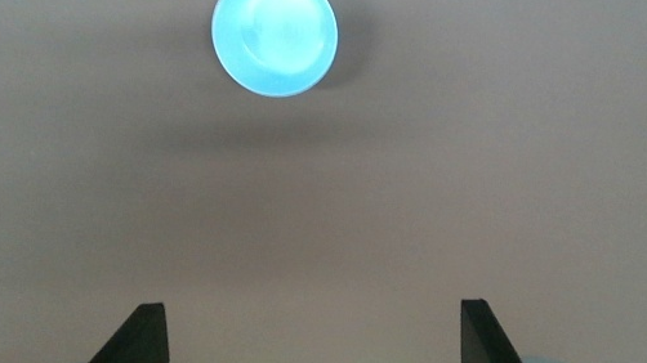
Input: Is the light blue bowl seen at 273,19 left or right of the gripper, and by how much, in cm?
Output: Left by 6.0 centimeters.
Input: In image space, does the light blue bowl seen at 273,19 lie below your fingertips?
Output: No.
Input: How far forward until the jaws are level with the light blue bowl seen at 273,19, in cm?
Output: 36.1 centimeters.
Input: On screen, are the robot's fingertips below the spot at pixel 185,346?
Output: No.
